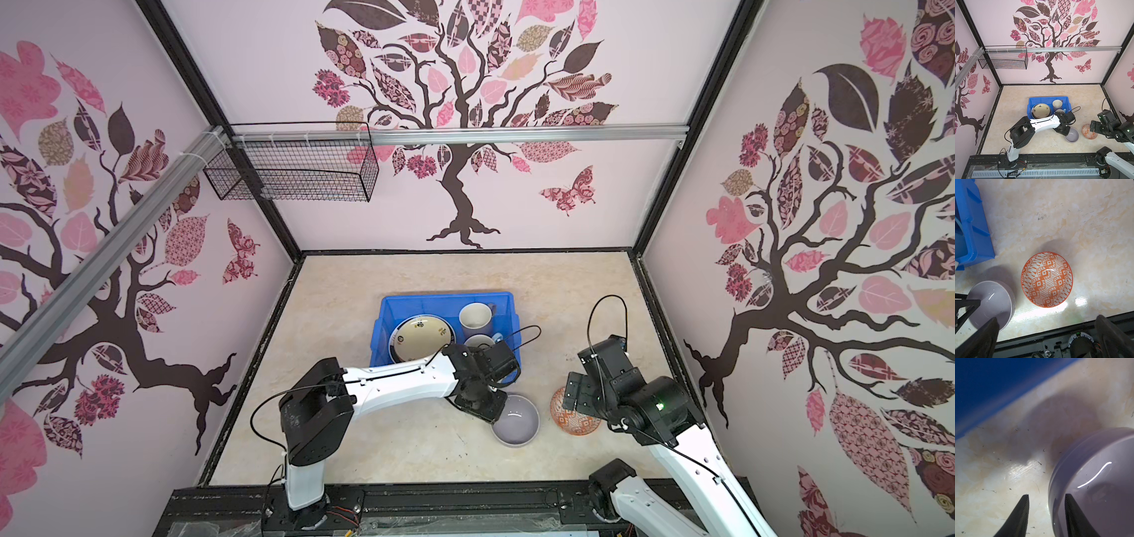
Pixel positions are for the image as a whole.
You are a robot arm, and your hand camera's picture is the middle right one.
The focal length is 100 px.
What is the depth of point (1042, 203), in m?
0.287
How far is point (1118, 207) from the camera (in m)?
0.267
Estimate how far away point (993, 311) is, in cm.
28.5
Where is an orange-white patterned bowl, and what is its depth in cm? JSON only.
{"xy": [1047, 279], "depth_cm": 27.2}
